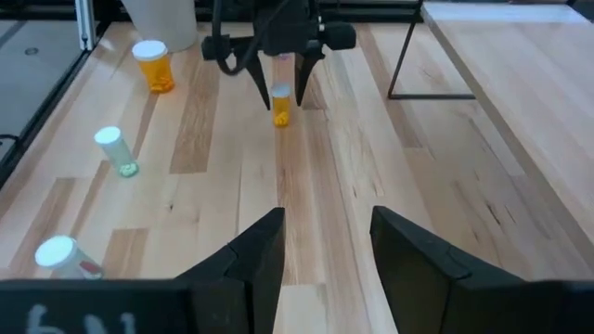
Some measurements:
Side offset from my fingertips to the orange bottle at [280, 105] in millimetres? Digits only. Positive means left. -> +38
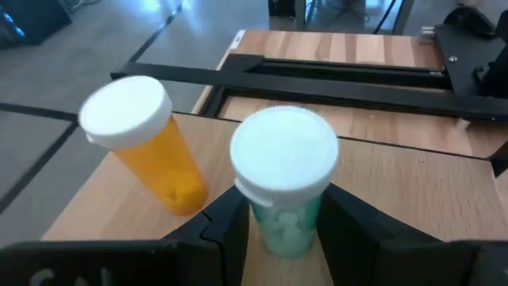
Side offset from my fingertips to the orange bottle at [147, 143] in millimetres? Digits only. Use signs: + is left. -> +43
